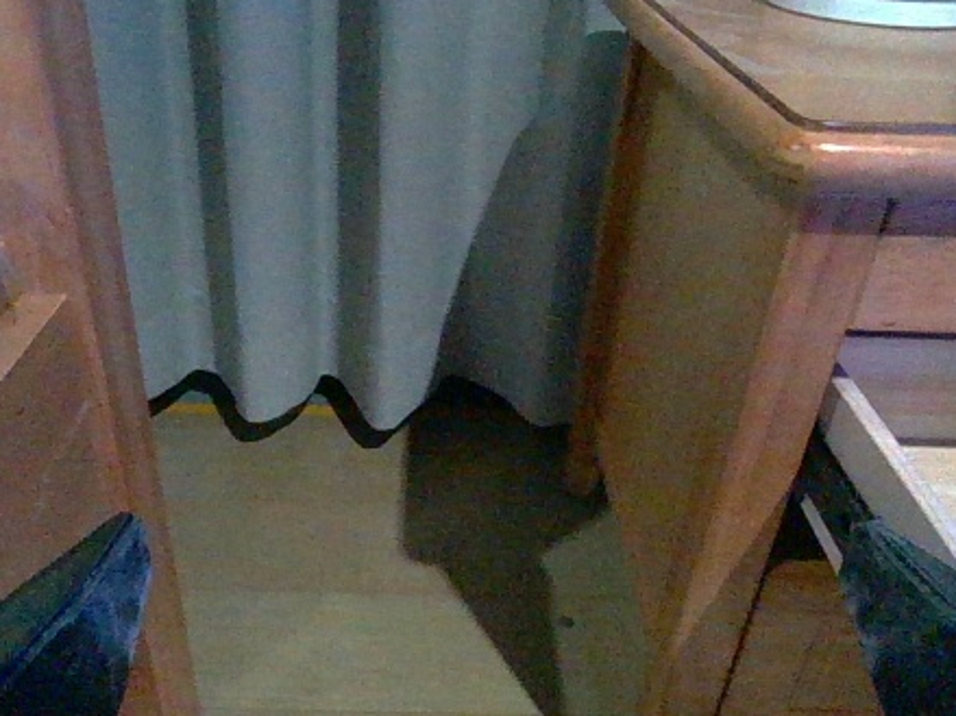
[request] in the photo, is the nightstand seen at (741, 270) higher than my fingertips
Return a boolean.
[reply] True.
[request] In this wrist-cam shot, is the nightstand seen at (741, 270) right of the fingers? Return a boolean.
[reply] True
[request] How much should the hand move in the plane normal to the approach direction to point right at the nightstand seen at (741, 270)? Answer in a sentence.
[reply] Aligning the claw with the nightstand seen at (741, 270) in the end effector's frame takes 149 mm right and 97 mm down.
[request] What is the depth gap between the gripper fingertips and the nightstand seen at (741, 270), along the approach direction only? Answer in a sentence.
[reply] Measured along the approach axis, the fingertips are short of the nightstand seen at (741, 270) by 306 mm.
